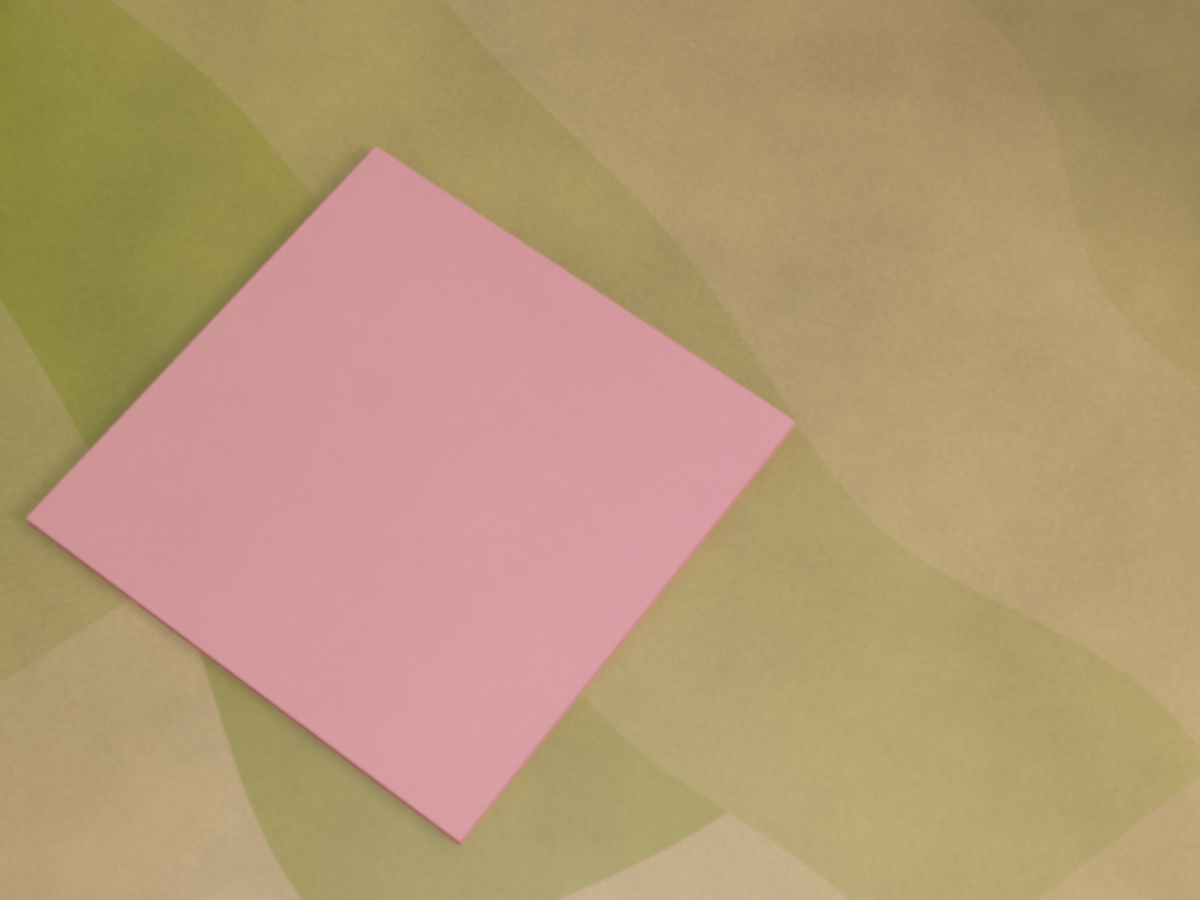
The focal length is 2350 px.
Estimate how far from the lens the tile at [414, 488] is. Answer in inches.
Approximately 13.6 inches.
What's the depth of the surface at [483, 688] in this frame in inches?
Approximately 13.1 inches.
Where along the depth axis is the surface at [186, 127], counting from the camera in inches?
Approximately 14.8 inches.
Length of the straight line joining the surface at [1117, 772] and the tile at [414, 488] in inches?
Approximately 4.3 inches.
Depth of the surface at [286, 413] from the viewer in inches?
Approximately 13.8 inches.
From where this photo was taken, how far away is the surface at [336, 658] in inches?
Approximately 13.2 inches.
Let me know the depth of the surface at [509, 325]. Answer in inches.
Approximately 14.1 inches.
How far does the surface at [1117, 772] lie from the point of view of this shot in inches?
Approximately 13.0 inches.
